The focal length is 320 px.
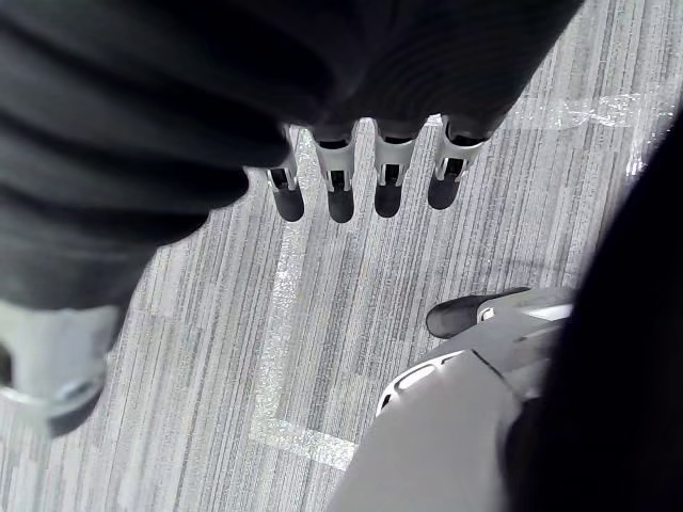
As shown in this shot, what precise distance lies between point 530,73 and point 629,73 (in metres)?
0.698

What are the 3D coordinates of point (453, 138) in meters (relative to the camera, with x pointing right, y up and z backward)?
(0.041, 0.044, -0.109)

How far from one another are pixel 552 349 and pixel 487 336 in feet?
0.134

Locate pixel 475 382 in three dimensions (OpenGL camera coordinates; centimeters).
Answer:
(5.7, -4.6, -13.0)

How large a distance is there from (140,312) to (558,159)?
922mm

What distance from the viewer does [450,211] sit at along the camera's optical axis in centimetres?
58.9

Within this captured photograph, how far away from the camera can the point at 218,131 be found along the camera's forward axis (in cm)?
5.9

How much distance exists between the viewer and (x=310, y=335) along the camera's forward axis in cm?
65.0

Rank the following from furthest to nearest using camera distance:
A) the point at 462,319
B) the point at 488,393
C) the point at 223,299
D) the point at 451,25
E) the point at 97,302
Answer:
1. the point at 223,299
2. the point at 462,319
3. the point at 488,393
4. the point at 97,302
5. the point at 451,25

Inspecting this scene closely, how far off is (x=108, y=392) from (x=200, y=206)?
93.0 cm

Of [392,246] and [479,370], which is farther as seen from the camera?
[392,246]

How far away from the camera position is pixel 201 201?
2.68 inches

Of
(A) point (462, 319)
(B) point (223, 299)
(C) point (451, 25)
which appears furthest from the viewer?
(B) point (223, 299)

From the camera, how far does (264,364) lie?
0.672 meters

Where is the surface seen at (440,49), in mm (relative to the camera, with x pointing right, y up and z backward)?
(20, 41, -60)

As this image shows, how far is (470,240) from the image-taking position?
575mm

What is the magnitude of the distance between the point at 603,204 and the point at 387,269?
36.3 centimetres

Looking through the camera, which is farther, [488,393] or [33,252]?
[488,393]

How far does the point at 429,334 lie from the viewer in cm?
58.5

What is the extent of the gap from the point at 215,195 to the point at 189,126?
1.5 cm

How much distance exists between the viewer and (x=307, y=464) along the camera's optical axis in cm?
63.0

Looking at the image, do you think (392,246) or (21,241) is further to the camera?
(392,246)

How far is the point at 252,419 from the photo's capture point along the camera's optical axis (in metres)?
0.670
